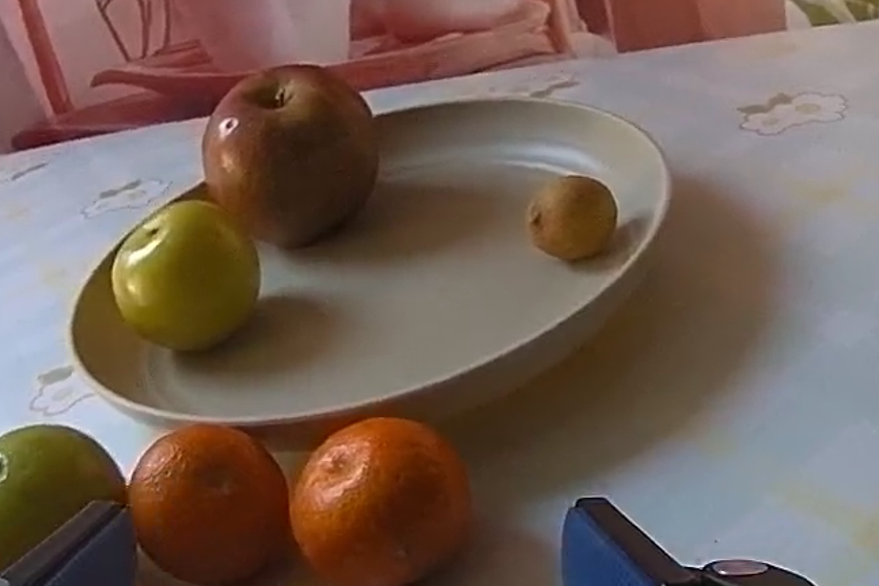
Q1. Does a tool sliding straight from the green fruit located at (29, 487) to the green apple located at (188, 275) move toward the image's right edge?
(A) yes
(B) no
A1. A

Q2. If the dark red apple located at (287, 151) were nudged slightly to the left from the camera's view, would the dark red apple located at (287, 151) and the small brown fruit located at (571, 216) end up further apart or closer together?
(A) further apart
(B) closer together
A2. A

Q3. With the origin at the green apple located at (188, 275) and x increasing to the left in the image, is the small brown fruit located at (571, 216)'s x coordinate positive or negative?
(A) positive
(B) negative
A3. B

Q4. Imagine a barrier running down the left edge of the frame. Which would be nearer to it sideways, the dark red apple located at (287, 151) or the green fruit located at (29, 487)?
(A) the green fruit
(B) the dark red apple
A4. A

